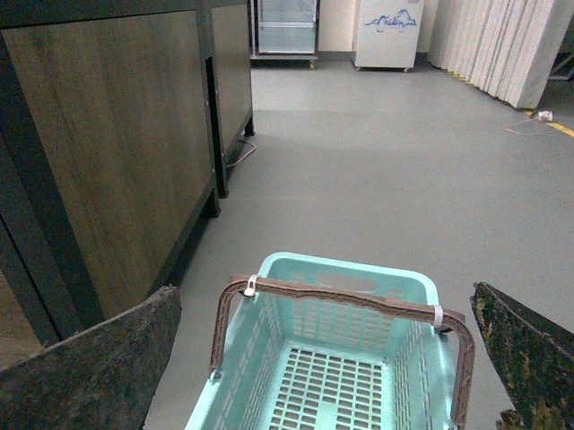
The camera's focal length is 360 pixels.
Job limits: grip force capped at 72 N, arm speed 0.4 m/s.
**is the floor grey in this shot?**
Yes, it's grey.

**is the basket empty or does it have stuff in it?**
The basket looks empty.

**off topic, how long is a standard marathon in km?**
About 42.2 km

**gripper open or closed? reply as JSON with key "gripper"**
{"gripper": "open"}

**i need the depth for the basket at (340, 268)
Round it.**
23 inches.

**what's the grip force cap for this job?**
72 N

